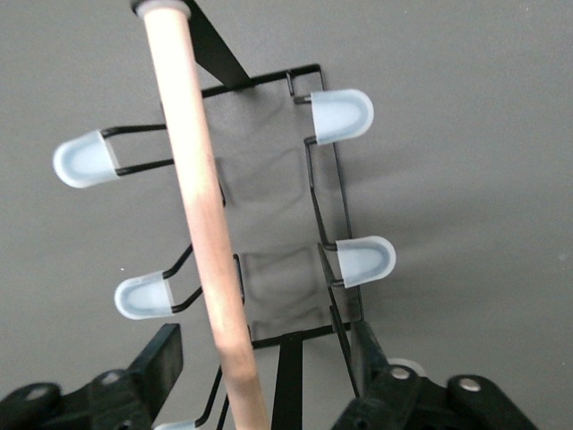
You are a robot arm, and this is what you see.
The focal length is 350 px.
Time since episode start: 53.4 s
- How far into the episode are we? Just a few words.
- 53.4 s in
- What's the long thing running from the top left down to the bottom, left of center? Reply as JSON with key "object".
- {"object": "light wooden rod"}
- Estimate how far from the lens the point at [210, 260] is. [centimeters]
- 12.4 cm
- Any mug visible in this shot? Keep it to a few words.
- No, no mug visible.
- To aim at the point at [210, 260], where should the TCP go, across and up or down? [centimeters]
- left: 1.8 cm; up: 5.1 cm
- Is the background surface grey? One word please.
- Yes
